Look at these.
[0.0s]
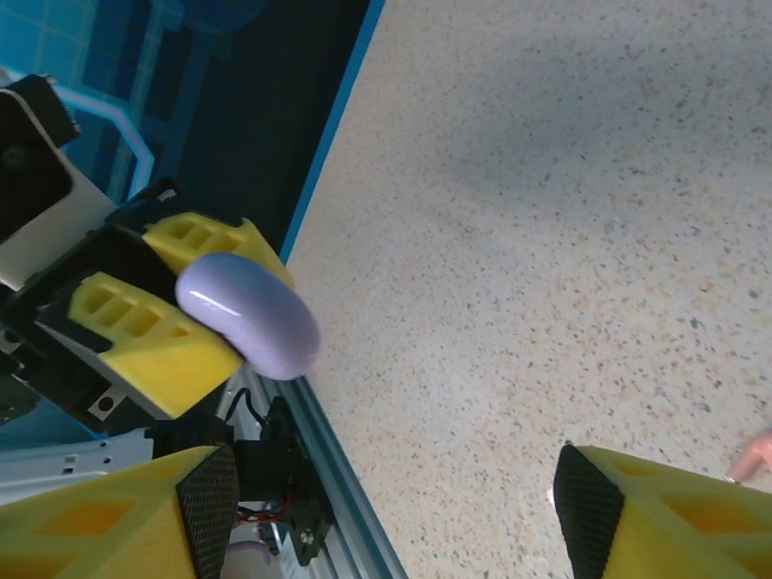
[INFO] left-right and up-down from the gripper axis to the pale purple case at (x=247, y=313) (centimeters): left: 4.1, up: 0.8
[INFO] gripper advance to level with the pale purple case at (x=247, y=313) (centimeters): 4.9
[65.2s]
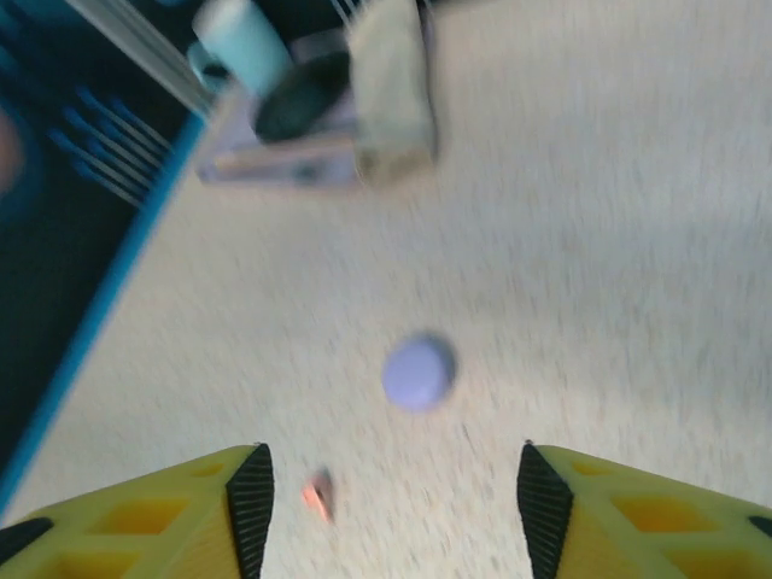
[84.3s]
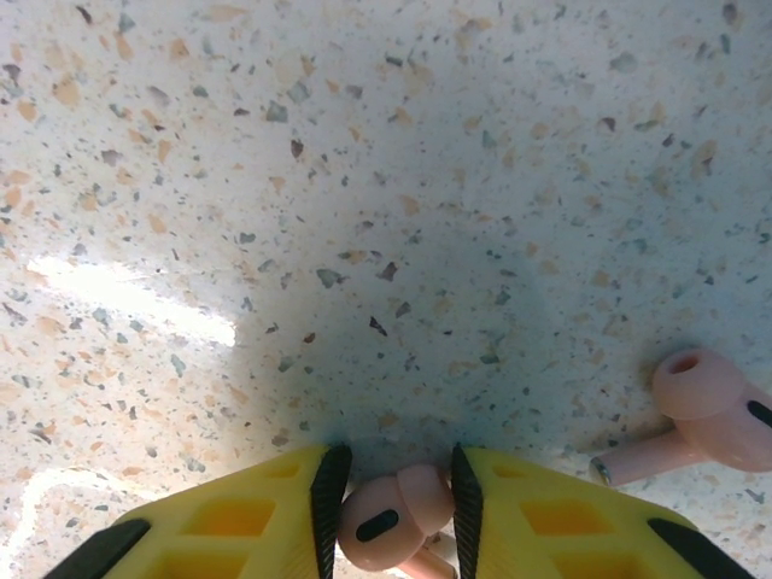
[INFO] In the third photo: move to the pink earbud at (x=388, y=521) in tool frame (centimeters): left: 0.1, down: 0.3, back: 1.0
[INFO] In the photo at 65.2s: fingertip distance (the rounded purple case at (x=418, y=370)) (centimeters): 22.3
